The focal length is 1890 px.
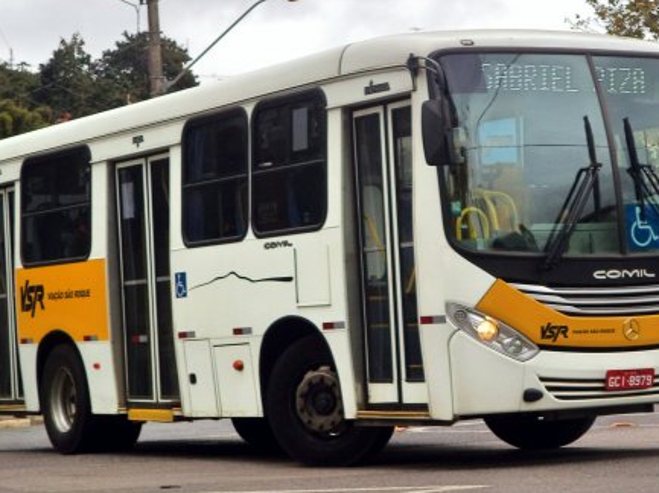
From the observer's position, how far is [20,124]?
242 ft

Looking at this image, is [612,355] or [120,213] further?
[120,213]

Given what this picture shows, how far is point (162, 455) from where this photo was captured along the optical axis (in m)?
18.0

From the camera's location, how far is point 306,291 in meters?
14.6

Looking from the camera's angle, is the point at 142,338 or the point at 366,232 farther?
the point at 142,338

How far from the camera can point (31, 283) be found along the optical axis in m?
19.3

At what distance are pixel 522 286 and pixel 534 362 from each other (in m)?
0.54

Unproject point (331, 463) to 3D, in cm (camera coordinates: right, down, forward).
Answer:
(1, 168, 1463)

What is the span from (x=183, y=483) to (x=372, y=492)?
7.75 feet

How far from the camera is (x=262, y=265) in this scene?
15.2 metres

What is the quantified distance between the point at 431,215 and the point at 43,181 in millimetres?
6839

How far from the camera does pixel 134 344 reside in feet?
57.2

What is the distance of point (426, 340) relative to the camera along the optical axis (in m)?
13.3

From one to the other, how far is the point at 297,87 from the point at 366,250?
1.58 meters

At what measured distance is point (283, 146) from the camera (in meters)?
15.0

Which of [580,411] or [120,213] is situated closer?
[580,411]

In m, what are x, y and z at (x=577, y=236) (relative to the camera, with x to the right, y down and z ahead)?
(1.76, -0.07, 13.36)

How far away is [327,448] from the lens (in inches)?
575

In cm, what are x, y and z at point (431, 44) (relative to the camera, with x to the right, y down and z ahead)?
(73, -145, 1353)

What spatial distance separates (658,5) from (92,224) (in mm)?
23734

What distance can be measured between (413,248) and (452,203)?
0.52 meters
